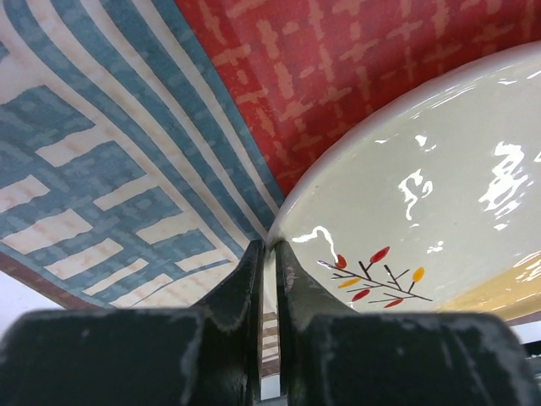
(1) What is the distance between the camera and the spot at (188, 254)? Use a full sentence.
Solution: The spot at (188, 254) appears at a camera distance of 0.160 m.
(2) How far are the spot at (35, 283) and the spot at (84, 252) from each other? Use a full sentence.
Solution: The distance of the spot at (35, 283) from the spot at (84, 252) is about 0.030 m.
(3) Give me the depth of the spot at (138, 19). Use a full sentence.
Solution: In camera coordinates, the spot at (138, 19) has a depth of 0.078 m.
